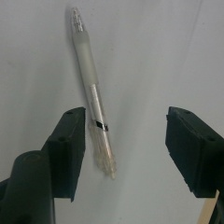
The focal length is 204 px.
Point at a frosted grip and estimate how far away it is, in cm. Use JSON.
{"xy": [86, 62], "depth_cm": 14.9}
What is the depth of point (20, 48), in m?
0.133
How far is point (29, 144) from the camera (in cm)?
15.1
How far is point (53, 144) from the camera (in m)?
0.072
